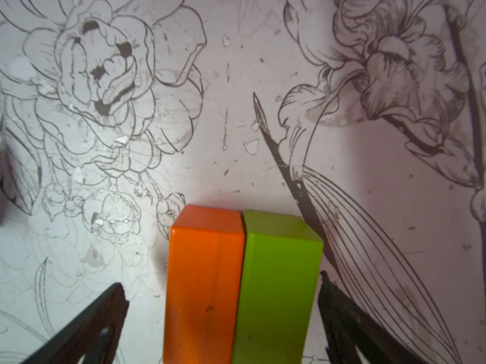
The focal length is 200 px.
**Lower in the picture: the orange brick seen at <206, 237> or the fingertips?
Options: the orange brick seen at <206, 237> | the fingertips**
the fingertips

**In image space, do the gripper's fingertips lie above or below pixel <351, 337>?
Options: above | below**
above

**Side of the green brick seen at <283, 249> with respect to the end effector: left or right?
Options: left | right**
right

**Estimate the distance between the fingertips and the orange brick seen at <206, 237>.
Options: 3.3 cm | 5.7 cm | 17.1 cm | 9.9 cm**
3.3 cm

